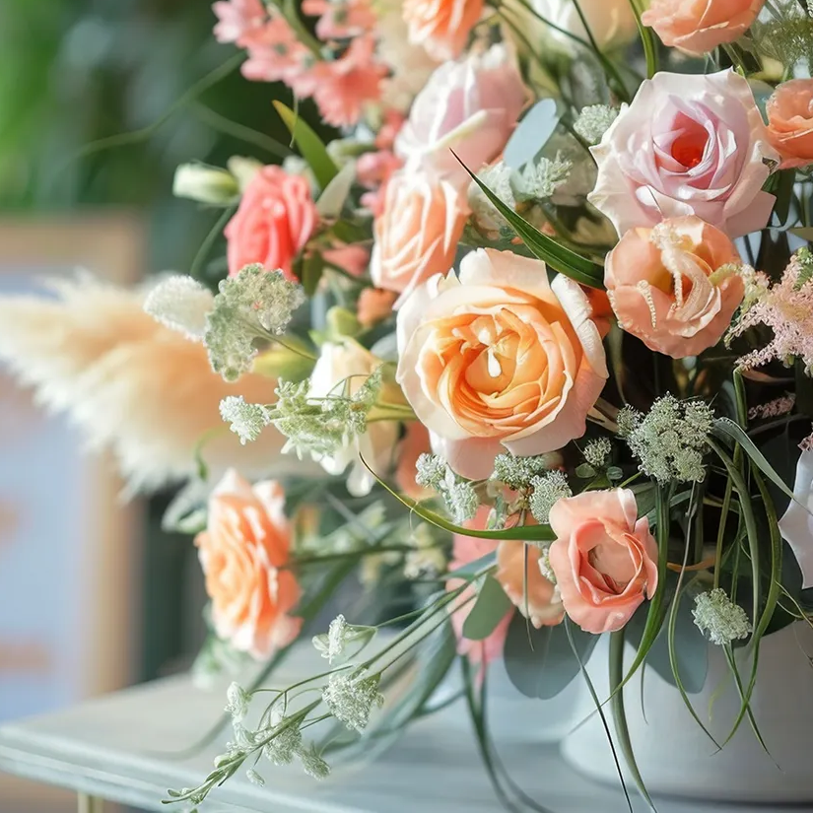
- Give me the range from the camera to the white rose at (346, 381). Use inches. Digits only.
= 35.4
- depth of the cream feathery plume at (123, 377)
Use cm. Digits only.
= 103.6
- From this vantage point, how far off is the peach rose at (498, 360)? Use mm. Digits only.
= 844
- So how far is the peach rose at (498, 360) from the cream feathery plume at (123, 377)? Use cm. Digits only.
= 24.9
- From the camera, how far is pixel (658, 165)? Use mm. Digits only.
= 837
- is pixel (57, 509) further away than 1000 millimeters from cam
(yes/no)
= yes
